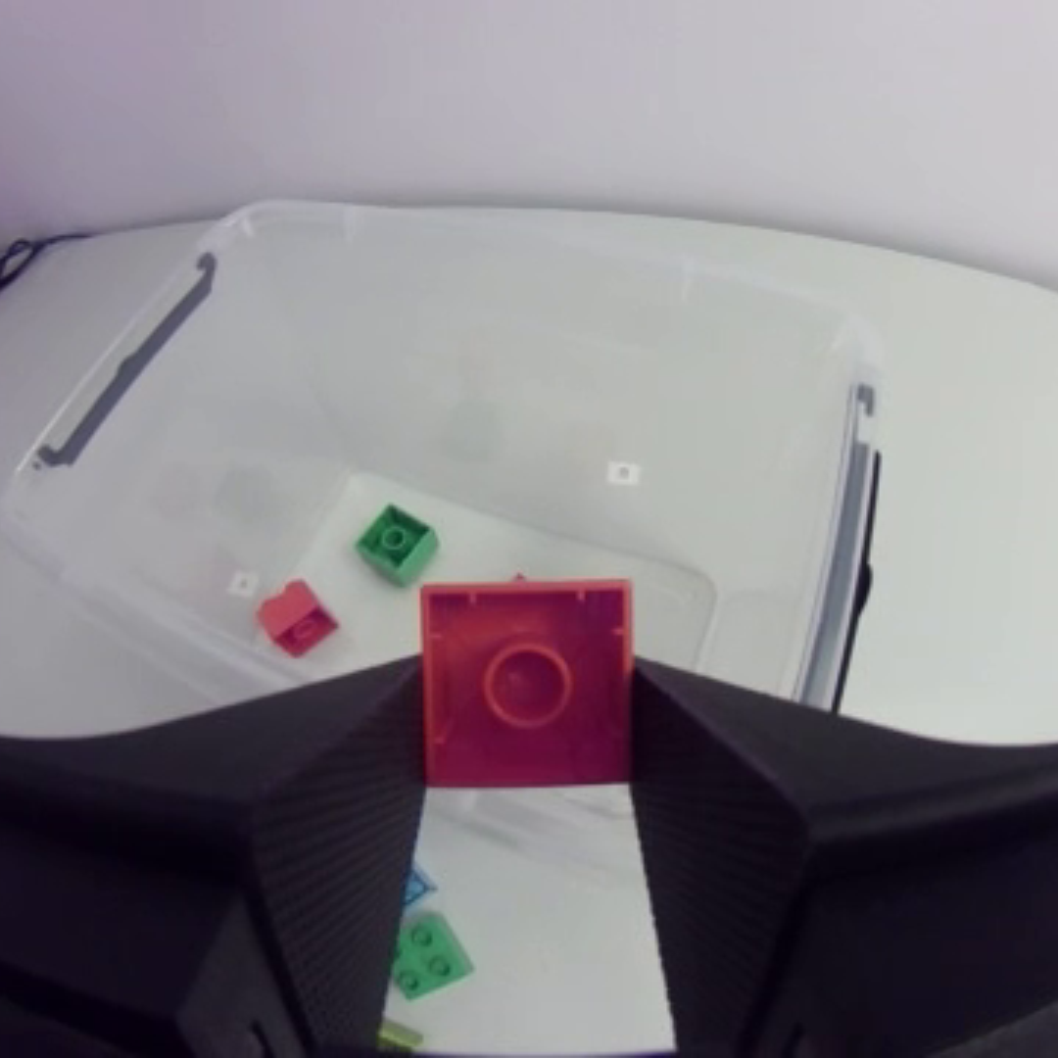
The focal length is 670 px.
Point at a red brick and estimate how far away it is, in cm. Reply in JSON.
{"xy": [524, 662], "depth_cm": 9.9}
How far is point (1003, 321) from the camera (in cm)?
43.4
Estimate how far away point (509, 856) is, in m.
0.28
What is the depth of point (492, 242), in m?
0.24
